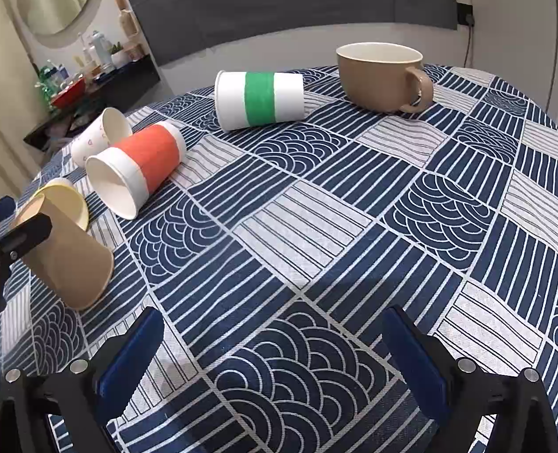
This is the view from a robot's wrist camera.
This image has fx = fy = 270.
### whats closer to the camera point (407,80) or point (326,421)
point (326,421)

### Is point (265,117) or point (67,93) the nearer one?
point (265,117)

### Okay, point (384,132) versus point (464,310): which one's closer to the camera?
point (464,310)

### Please estimate how far point (116,40) lies from point (464,310). Give it in centimeters. Digits only.
131.8

### Please report the distance between the lens and point (116,40). Give it in centimeters. Digits only.
78.5

### Not the pixel distance, the real one: how far is point (384,132) from point (326,421)? Give it in centimeters. Digits only.
25.4

